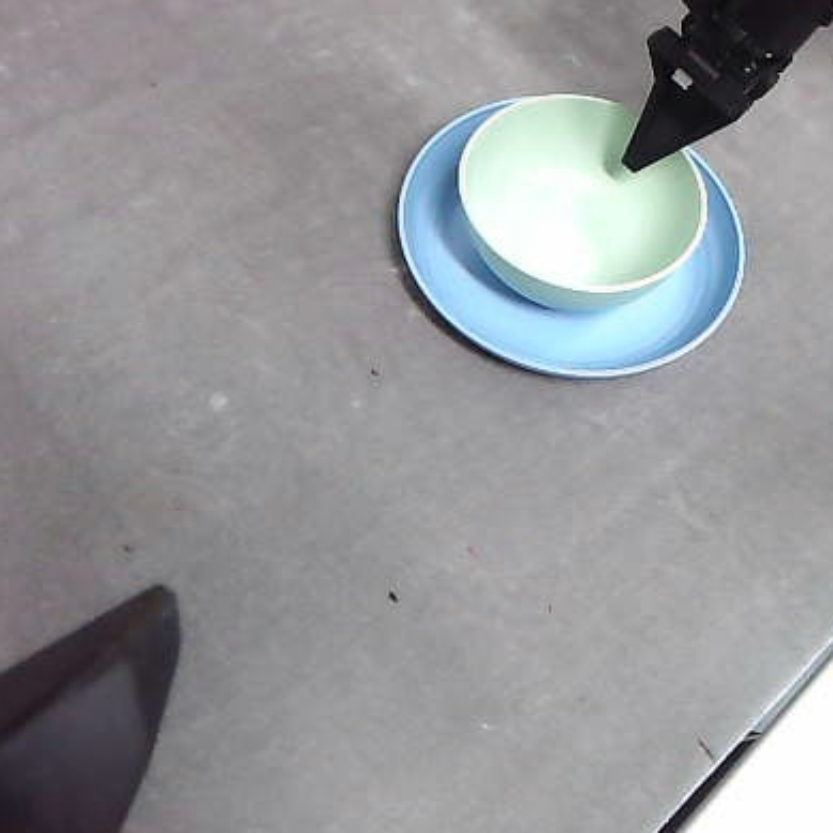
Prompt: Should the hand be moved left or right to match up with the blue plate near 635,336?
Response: right

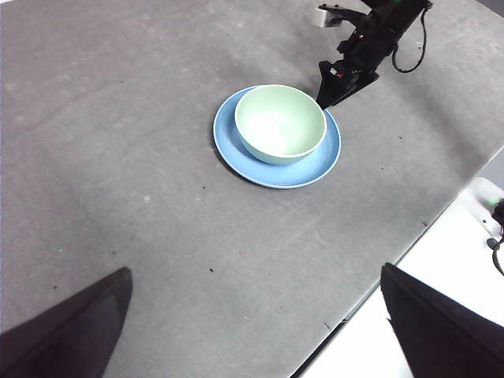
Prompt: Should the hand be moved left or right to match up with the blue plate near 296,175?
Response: right

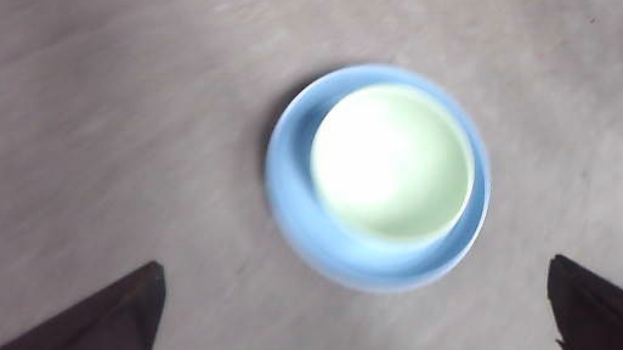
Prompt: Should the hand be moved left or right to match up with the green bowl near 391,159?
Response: right

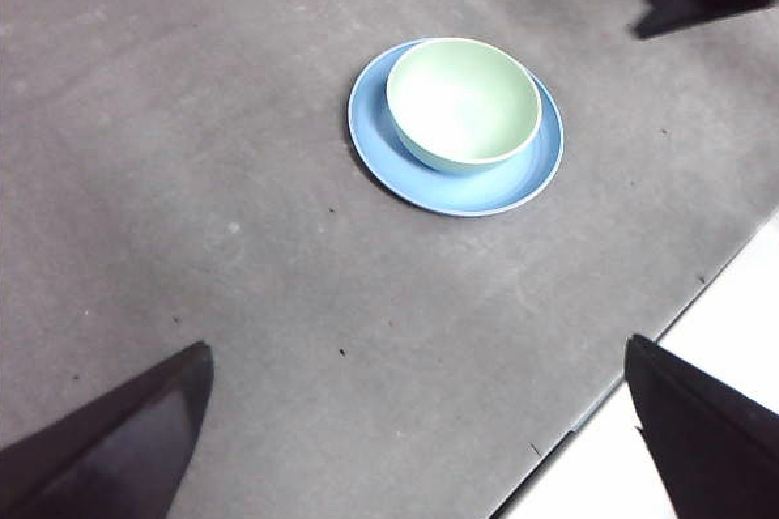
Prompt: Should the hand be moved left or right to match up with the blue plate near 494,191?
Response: right

